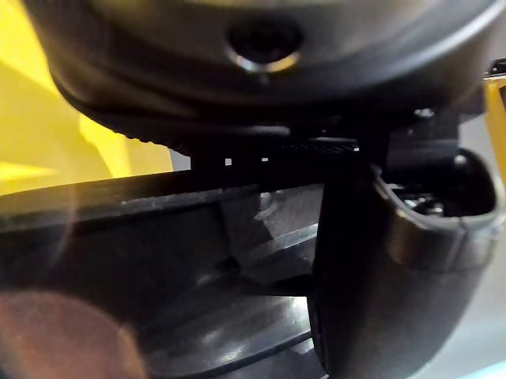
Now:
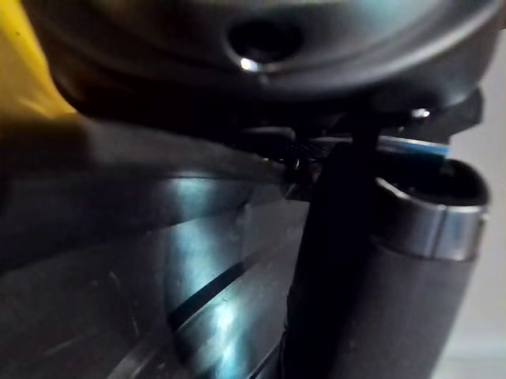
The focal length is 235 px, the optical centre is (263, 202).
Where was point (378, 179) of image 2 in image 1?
on the gripper
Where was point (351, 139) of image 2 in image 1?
on the gripper
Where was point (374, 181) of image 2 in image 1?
on the gripper
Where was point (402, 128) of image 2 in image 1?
on the gripper
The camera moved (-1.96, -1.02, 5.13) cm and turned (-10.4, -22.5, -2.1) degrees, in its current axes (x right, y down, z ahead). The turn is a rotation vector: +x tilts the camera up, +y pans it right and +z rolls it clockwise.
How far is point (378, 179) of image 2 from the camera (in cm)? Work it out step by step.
In image 1: it moves with the camera, so can't triangulate
Estimated depth ≈ 3.7 cm
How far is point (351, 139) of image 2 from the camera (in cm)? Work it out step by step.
In image 1: it moves with the camera, so can't triangulate
Estimated depth ≈ 5.5 cm
